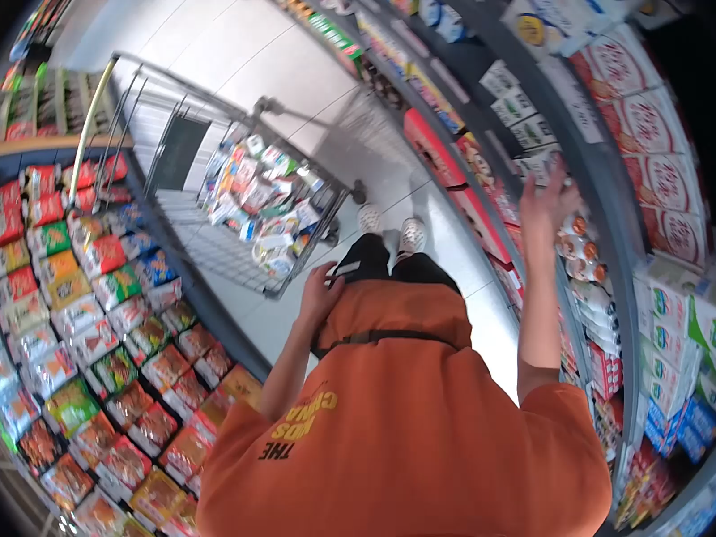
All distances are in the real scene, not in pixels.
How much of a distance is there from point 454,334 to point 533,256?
0.591 feet

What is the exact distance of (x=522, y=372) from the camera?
1.208ft

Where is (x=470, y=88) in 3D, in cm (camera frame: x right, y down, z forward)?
(22.1, -36.3, 43.4)

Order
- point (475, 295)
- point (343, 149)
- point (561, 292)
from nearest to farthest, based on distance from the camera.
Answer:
point (561, 292) < point (343, 149) < point (475, 295)

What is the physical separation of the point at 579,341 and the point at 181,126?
132.4cm

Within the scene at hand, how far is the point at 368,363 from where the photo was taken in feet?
1.096

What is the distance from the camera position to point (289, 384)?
435 millimetres

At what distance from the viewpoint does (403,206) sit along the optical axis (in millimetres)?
1310

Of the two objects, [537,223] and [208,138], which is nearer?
[537,223]

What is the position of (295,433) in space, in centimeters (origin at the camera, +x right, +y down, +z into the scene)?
(-6.3, 16.5, 23.6)

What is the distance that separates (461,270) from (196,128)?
1360 millimetres

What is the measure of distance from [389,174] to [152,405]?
165.4 centimetres

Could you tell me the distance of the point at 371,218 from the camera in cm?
128.4

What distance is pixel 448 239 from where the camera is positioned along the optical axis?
1.333 m

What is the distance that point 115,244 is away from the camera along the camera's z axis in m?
1.136

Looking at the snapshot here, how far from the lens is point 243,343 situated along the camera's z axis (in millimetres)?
1685

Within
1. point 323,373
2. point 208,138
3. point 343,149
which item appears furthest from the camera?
point 343,149

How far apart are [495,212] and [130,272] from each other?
1759 millimetres

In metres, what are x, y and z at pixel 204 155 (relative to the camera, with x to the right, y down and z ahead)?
(-0.545, -0.404, 0.816)

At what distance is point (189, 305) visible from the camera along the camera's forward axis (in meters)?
1.474

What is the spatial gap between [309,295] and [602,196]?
1.663 ft

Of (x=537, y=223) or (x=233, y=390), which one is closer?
(x=537, y=223)

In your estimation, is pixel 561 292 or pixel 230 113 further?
pixel 230 113
